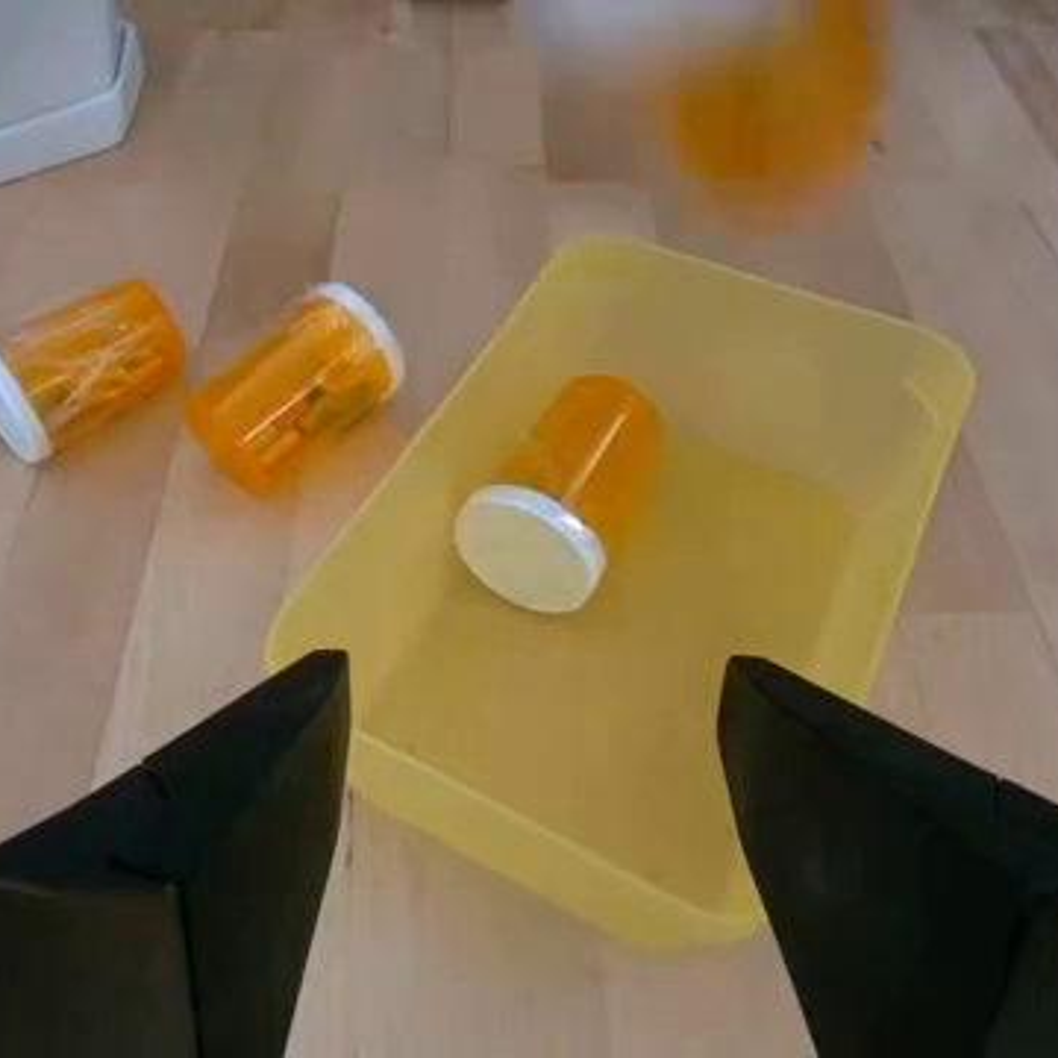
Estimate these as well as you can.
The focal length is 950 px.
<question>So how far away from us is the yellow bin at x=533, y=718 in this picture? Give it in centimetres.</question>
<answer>Around 27.7 cm.</answer>
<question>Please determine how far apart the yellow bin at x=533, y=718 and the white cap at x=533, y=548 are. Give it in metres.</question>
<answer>Just about 0.050 m.</answer>
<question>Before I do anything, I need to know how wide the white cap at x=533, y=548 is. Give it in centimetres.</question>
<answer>4.5 cm, roughly.</answer>
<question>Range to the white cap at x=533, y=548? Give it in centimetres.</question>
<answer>Depth: 27.7 cm.</answer>
